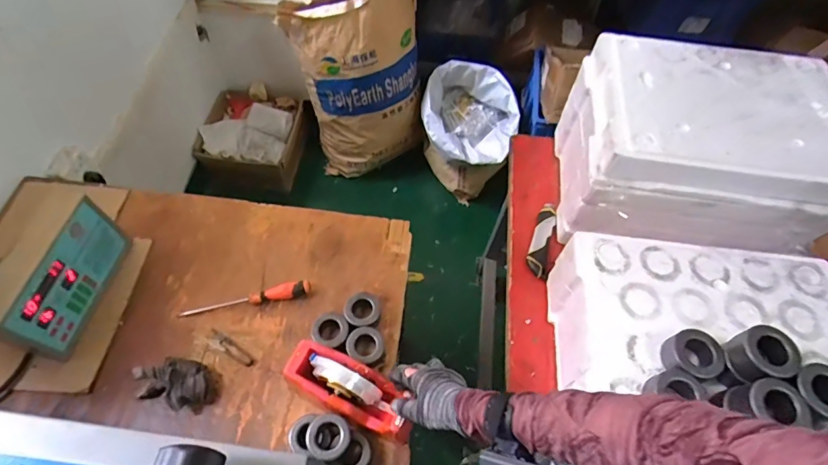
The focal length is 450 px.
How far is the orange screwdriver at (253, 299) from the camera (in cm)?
78.8
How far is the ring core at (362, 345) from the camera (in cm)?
75.2
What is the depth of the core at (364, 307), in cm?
78.2
